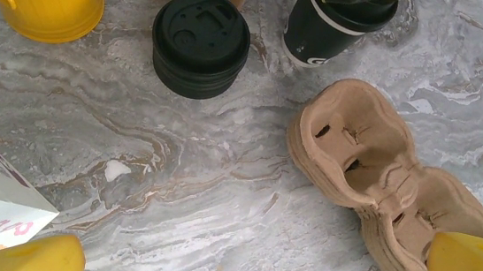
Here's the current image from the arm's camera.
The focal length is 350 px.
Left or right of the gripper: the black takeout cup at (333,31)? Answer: Right, that's it.
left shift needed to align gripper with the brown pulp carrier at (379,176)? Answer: no
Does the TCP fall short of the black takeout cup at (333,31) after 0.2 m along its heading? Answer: yes
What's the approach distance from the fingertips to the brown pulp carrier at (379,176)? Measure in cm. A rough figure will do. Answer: About 19 cm.
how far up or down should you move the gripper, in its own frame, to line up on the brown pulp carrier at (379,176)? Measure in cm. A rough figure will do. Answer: It's 10 cm down in the gripper's frame.
